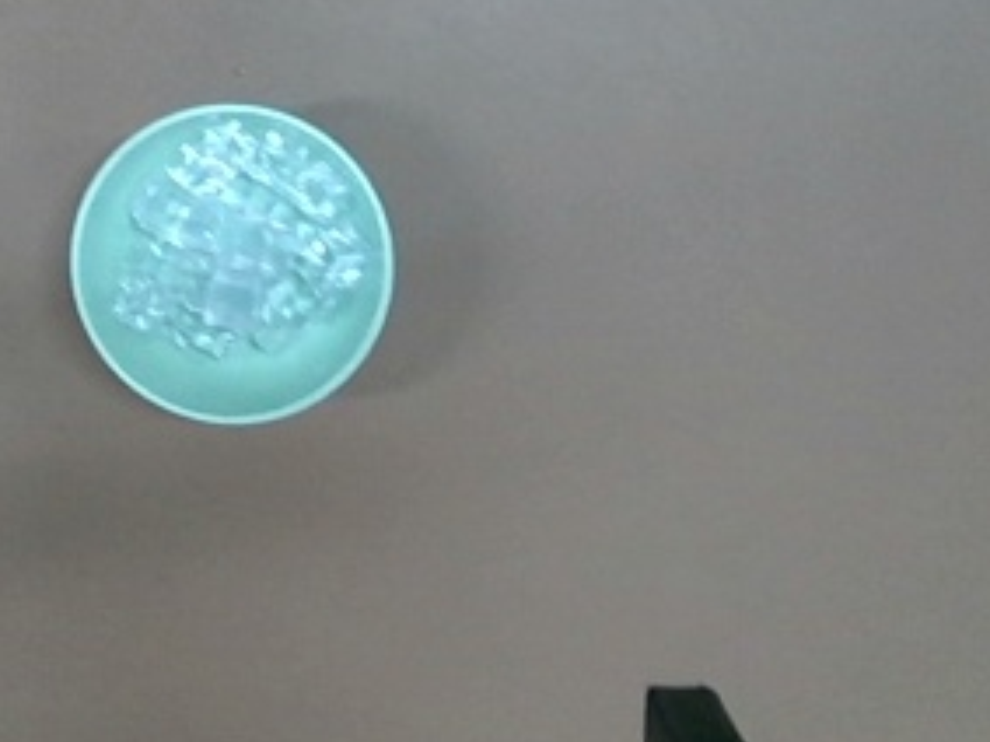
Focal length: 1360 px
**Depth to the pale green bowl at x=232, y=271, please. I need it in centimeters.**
About 58.9 centimeters.

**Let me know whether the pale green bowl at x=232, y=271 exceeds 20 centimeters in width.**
No.

